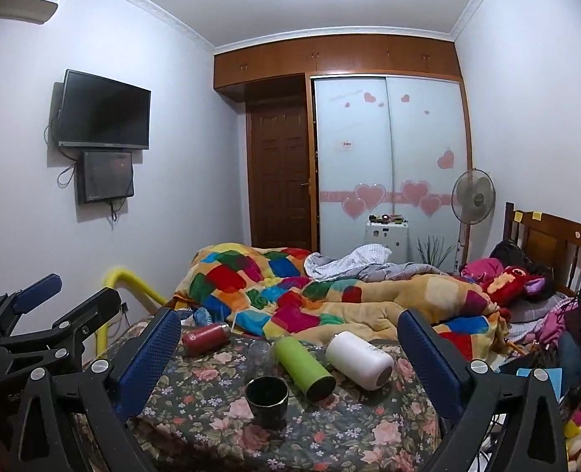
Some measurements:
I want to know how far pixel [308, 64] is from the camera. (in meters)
2.06 meters

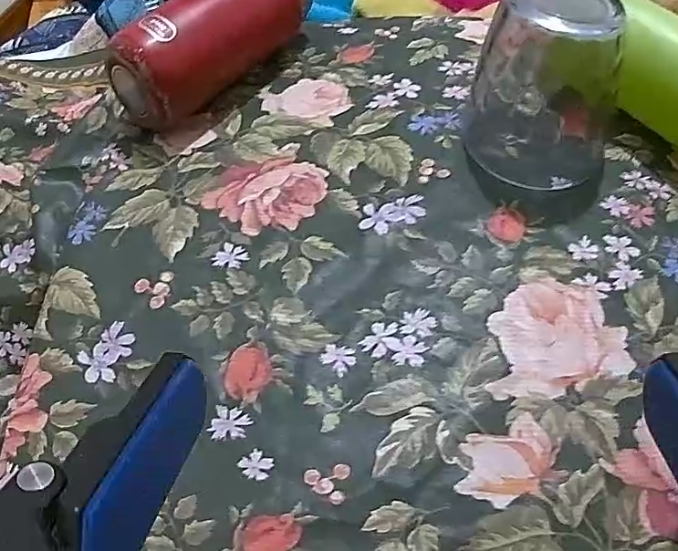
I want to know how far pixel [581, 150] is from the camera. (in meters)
0.23 meters

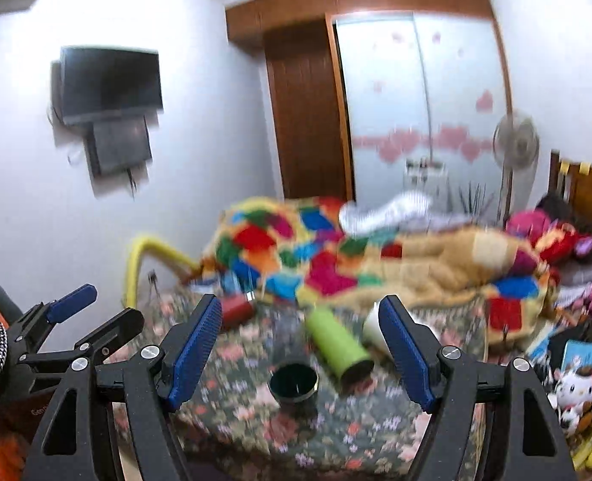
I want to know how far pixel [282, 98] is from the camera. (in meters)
2.68 meters

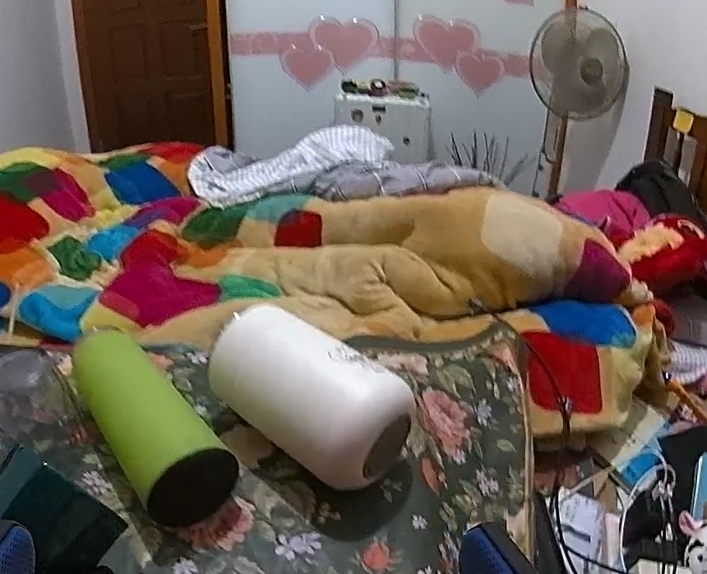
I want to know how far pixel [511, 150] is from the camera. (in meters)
2.15 meters

